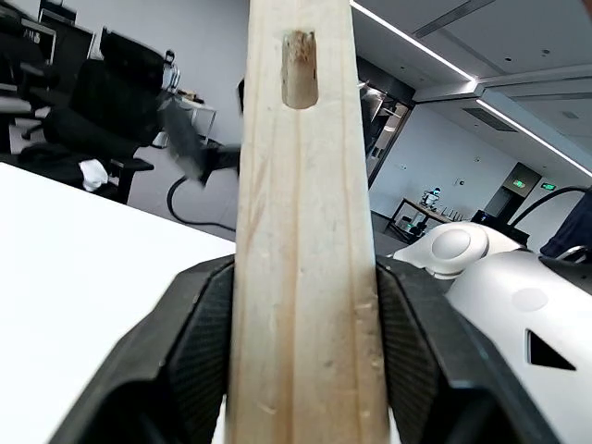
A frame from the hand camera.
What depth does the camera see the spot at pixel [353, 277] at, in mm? 80 mm
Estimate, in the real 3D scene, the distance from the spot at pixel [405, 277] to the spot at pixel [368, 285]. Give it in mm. 11 mm
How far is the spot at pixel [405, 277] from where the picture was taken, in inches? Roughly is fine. 3 in
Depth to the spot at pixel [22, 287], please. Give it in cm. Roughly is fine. 37 cm
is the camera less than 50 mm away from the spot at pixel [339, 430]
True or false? false
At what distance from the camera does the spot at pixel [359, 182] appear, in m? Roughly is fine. 0.09 m
